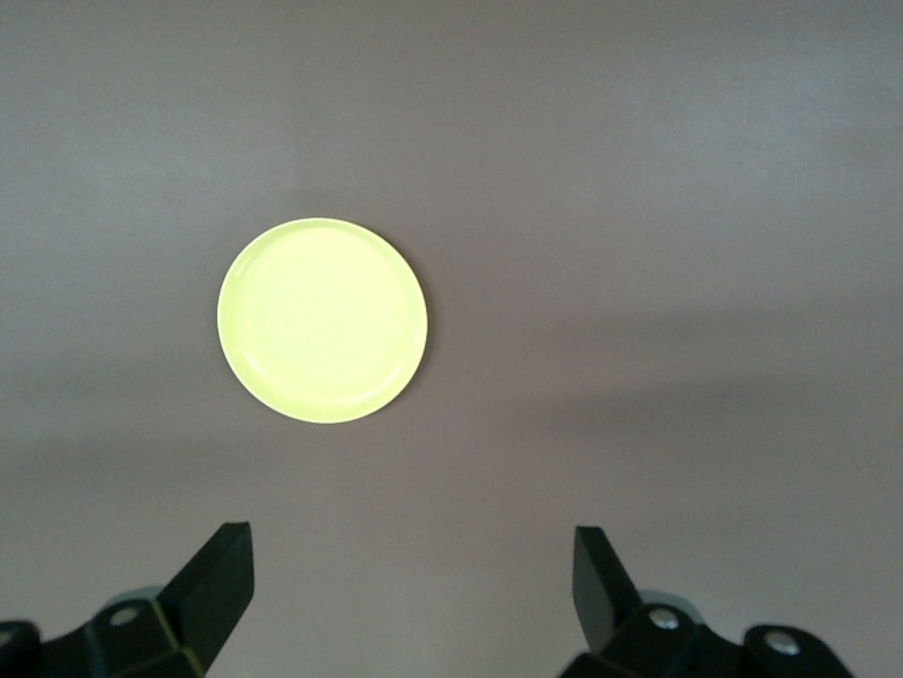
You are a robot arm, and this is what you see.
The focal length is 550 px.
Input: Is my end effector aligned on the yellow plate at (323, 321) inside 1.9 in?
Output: No
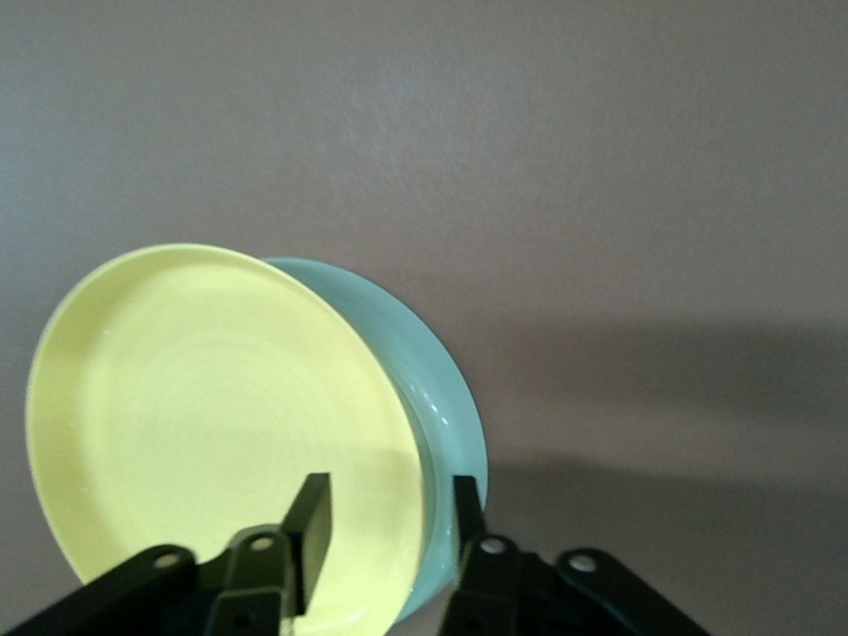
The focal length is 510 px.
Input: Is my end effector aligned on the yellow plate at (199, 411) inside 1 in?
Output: No
